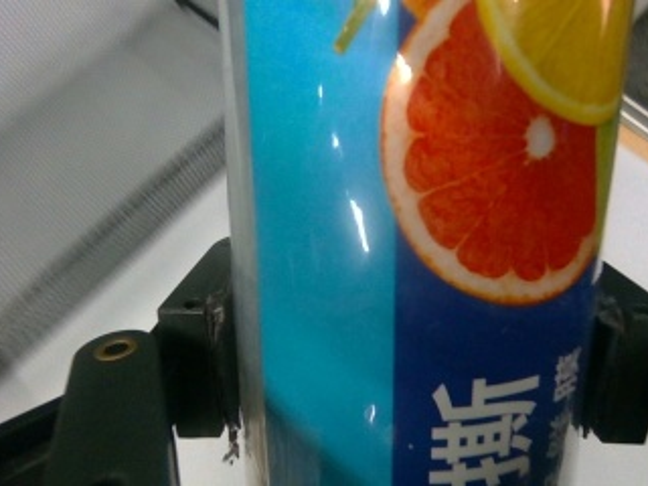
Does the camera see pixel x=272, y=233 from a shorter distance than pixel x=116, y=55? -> Yes.
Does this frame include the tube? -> Yes.
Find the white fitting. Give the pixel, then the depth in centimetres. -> I don't see the white fitting anywhere in the frame.
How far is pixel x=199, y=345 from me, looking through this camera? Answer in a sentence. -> Seen from the camera, pixel x=199, y=345 lies at a depth of 7.0 centimetres.
